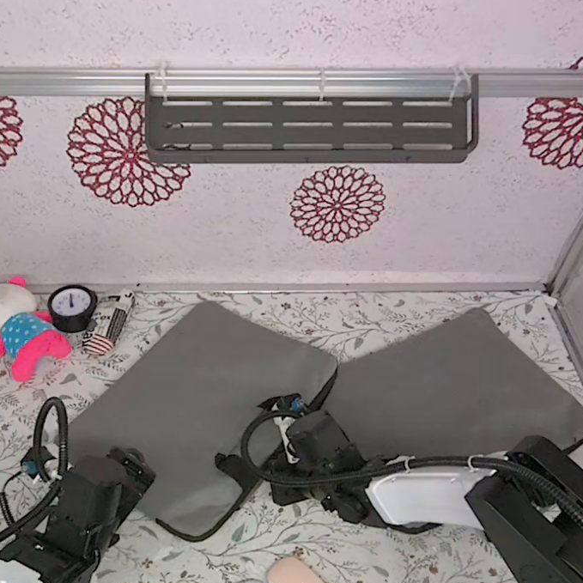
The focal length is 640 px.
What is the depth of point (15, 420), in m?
1.048
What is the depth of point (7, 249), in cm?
120.9
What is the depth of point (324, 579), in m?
0.877
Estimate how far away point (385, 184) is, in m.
1.114
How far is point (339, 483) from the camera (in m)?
0.751
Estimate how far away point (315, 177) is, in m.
1.103
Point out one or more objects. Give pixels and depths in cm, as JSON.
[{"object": "black round gauge", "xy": [72, 306], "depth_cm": 117.7}, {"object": "pink white plush toy", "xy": [6, 315], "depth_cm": 110.1}, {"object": "small striped tool", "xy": [100, 342], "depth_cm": 111.4}]
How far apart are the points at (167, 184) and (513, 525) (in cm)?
80.8
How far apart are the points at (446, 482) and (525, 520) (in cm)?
9.6
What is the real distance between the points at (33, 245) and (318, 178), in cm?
54.0
